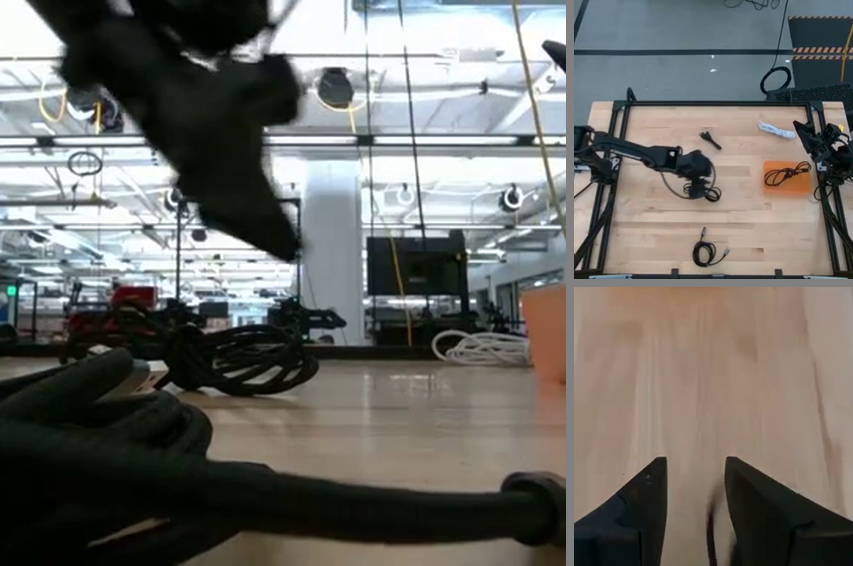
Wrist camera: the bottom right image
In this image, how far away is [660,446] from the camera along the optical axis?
194mm

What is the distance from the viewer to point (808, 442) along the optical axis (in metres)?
0.220

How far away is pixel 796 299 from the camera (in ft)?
0.860

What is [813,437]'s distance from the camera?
221 millimetres

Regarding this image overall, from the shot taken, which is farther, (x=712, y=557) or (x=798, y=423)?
(x=798, y=423)

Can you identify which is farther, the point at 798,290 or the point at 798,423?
the point at 798,290

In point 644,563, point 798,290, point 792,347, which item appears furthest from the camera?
point 798,290

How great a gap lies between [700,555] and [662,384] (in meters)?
0.119

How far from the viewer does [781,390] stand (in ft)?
0.752

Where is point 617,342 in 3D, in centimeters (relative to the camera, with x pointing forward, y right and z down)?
(21.2, -7.5, -6.6)

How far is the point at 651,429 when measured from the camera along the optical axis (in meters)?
0.197

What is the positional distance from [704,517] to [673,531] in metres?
0.022

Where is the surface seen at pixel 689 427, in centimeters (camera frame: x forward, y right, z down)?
(20.3, -1.7, 0.1)

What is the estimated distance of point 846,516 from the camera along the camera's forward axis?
20.7 cm

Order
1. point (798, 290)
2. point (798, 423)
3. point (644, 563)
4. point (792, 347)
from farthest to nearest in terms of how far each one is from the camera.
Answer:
point (798, 290) > point (792, 347) > point (798, 423) > point (644, 563)

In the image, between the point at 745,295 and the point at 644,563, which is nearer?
the point at 644,563

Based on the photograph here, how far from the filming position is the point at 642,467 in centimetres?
18.7

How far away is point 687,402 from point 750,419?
0.157 feet

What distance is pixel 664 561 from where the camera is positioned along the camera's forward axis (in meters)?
0.172

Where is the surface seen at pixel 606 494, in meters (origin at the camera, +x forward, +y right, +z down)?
(0.176, -0.069, 0.044)

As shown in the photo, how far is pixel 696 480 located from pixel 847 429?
122 millimetres

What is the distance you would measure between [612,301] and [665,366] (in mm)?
74

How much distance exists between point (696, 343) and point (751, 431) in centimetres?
8.2
